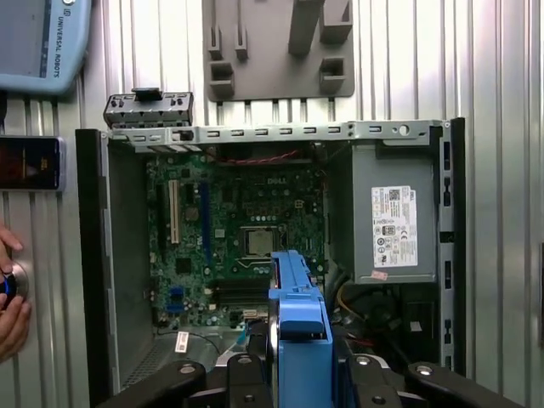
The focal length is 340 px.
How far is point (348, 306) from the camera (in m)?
0.48
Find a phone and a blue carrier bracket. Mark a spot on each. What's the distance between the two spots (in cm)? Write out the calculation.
Phone: pixel (32, 161), depth ~ 47.0 cm
Blue carrier bracket: pixel (304, 339), depth ~ 13.3 cm
Gap in the image plane ~ 37.0 cm
Depth gap = 47.0 - 13.3 = 33.7 cm
Total distance = sqrt(gap in the image plane**2 + depth gap**2) = sqrt(37.0**2 + 33.7**2) = 50.0 cm
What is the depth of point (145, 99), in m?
0.35
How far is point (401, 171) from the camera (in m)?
0.32
